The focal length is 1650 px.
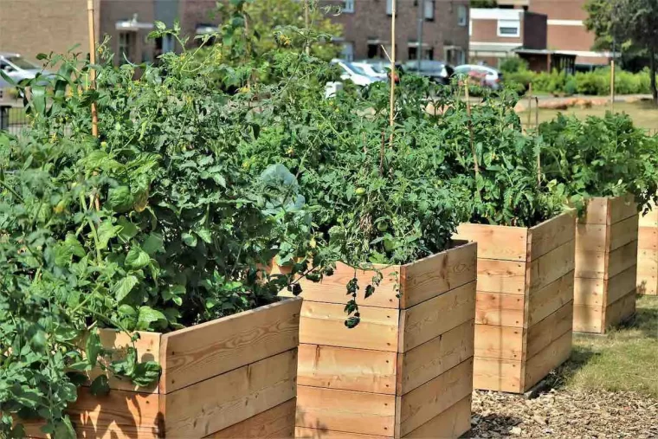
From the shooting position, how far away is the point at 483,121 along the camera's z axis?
27.8 feet

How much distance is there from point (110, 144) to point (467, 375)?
9.31 ft

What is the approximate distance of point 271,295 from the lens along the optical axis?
4864mm

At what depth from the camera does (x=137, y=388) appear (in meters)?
3.93

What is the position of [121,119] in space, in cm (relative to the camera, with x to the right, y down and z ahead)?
(-58, -28, 458)

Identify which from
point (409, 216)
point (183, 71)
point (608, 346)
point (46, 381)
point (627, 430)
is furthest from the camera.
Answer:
point (608, 346)

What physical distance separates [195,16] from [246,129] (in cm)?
4884

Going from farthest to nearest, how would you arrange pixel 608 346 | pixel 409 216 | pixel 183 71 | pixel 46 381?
pixel 608 346
pixel 409 216
pixel 183 71
pixel 46 381

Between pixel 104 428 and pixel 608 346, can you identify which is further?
pixel 608 346

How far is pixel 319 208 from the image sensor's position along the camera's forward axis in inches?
226

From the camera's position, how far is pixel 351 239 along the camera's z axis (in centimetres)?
618

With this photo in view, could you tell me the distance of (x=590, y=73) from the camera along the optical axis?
7239 centimetres

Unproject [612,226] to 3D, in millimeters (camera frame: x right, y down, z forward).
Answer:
(1770, 43, 10282)

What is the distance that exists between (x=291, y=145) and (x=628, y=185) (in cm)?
432

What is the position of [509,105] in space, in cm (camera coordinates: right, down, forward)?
(96, -60, 872)

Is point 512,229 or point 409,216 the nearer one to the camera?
point 409,216

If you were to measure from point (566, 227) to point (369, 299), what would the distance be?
3145 mm

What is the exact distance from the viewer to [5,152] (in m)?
4.18

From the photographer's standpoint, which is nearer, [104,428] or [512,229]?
[104,428]

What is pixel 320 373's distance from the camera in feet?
20.0

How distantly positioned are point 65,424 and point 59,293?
0.99 feet

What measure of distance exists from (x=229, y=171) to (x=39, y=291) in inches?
38.2

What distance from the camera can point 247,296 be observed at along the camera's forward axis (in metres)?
4.83
